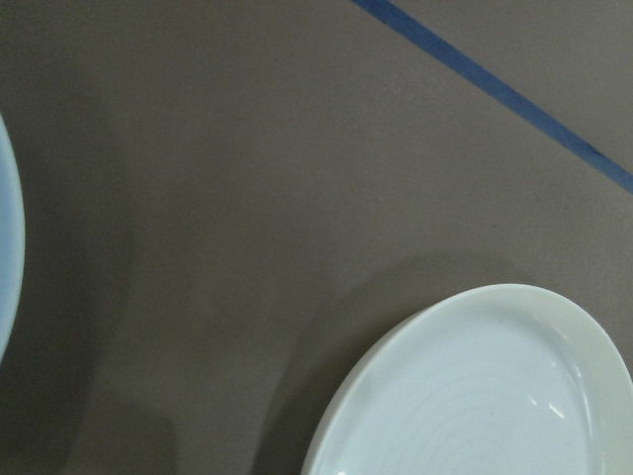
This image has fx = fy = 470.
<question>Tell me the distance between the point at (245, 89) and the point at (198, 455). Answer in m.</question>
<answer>About 0.124 m</answer>
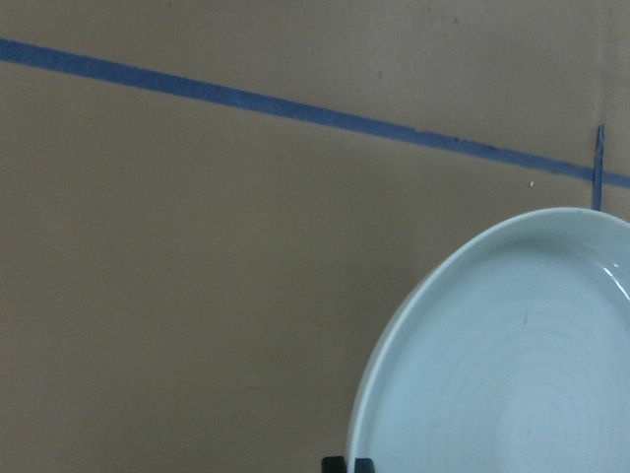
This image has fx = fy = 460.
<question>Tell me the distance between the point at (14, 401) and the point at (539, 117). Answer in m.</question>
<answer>About 0.354 m</answer>
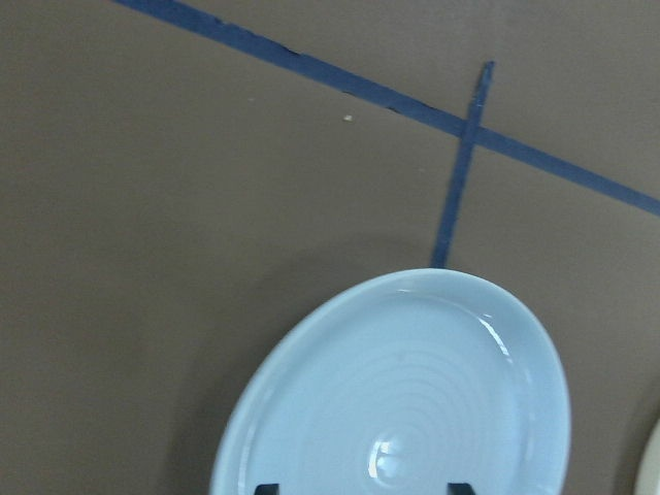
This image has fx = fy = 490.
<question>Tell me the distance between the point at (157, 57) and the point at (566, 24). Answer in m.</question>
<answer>About 0.224 m</answer>
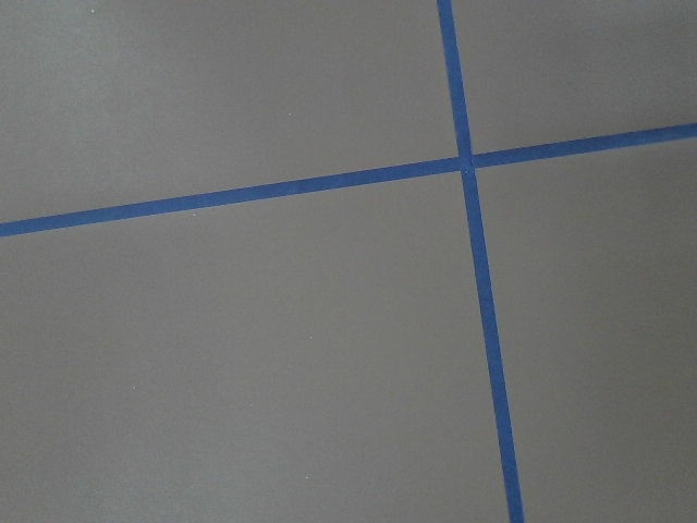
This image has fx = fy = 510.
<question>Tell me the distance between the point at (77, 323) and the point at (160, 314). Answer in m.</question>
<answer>About 0.064 m</answer>
